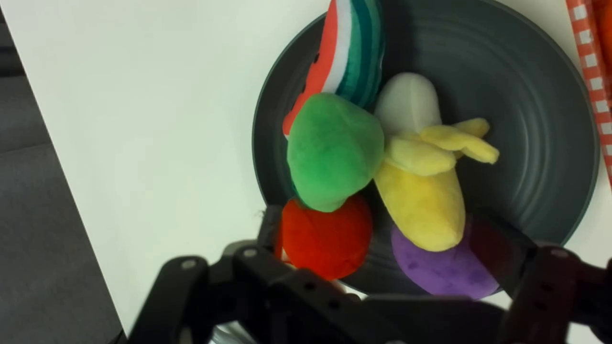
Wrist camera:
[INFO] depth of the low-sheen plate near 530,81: 235 millimetres
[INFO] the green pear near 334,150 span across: 59 millimetres
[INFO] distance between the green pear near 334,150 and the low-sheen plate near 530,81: 146 millimetres
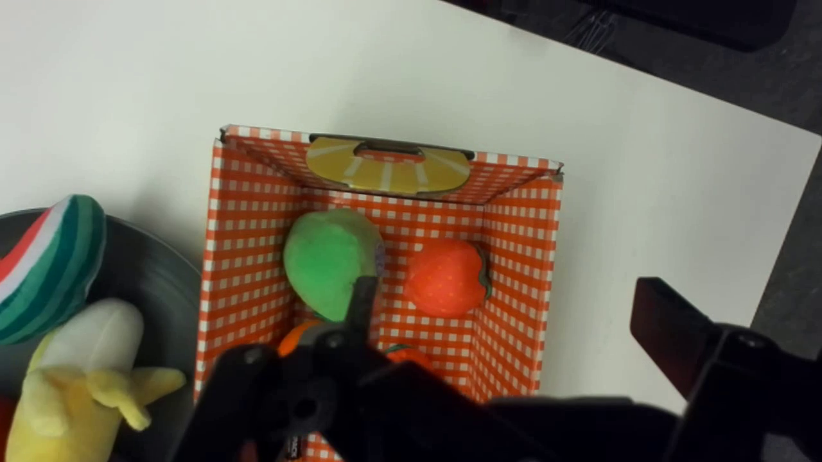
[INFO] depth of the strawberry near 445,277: 286 millimetres
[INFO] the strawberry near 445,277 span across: 47 millimetres
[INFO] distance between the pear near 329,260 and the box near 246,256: 48 millimetres
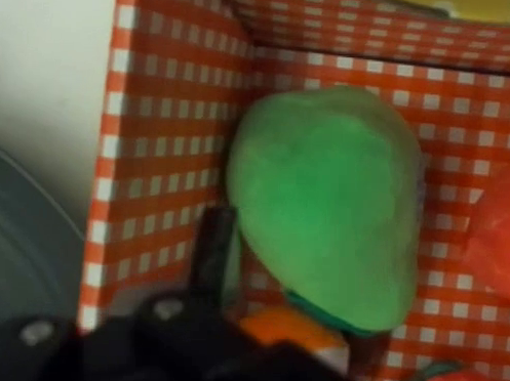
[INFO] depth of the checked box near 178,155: 218 millimetres
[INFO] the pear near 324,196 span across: 60 millimetres
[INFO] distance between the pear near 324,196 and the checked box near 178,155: 44 millimetres
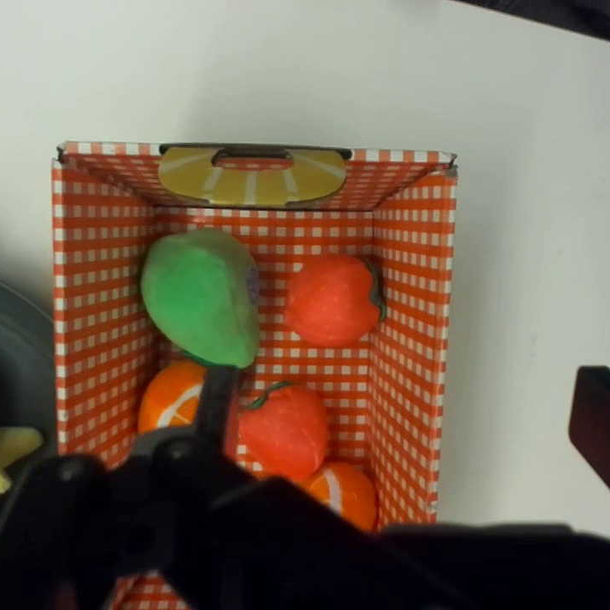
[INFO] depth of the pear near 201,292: 319 millimetres
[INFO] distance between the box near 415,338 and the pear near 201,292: 111 millimetres
